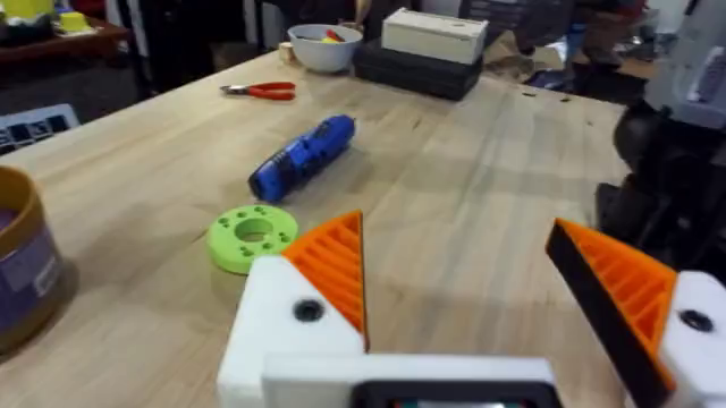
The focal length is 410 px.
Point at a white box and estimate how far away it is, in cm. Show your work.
Position in the image: (442, 37)
Opposite edges: (383, 27), (482, 44)
Size in the image = √((482 - 383)² + (44 - 27)²) = 100 px
True size ≈ 19.2 cm
Distance from the camera = focal length · true size / size in the image = 410 · 19.2 / 100 = 78.7 cm
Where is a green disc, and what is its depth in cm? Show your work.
Position in the image: (253, 231)
Opposite edges: (212, 258), (284, 212)
Size in the image = √((284 - 212)² + (258 - 212)²) = 85 px
True size ≈ 8.7 cm
Distance from the camera = focal length · true size / size in the image = 410 · 8.7 / 85 = 42.0 cm
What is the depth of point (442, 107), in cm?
76.2
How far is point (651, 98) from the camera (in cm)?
37.4
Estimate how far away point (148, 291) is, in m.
0.361
